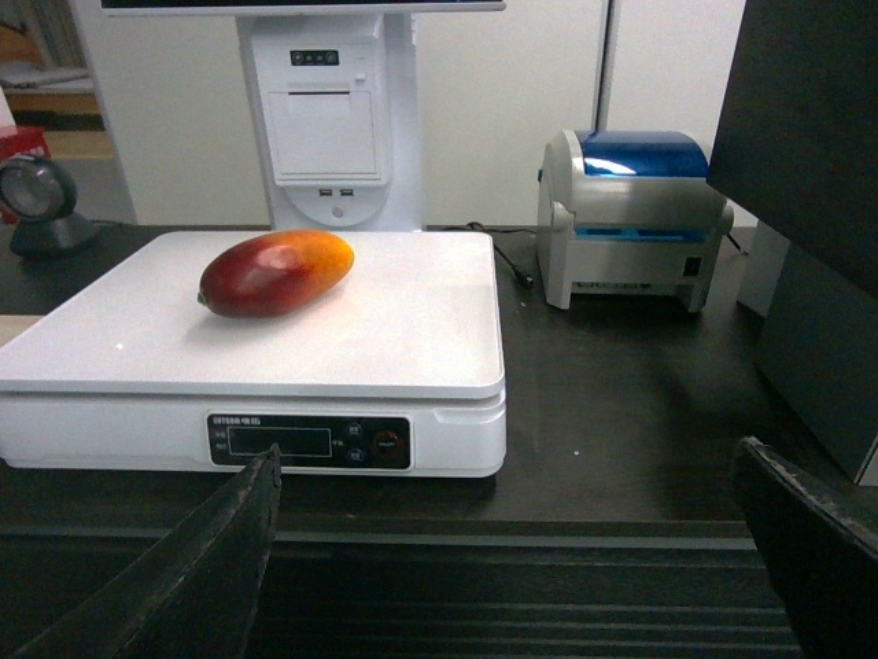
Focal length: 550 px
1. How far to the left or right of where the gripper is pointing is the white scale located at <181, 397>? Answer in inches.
7.3 inches to the left
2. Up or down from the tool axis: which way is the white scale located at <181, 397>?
down
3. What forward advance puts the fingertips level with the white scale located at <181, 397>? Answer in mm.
~209 millimeters
